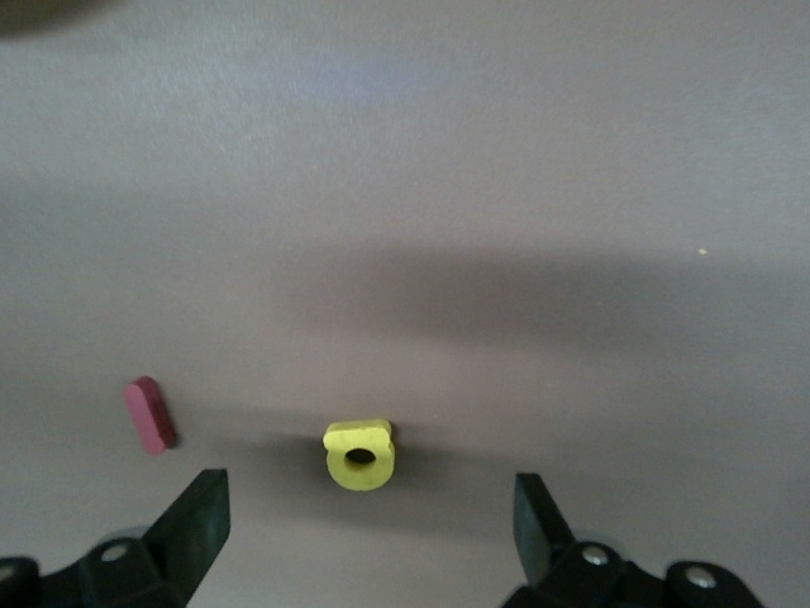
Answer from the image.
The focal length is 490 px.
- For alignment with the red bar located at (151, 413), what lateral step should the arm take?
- Left by 82 millimeters
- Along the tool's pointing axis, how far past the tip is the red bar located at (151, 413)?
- ~16 millimeters
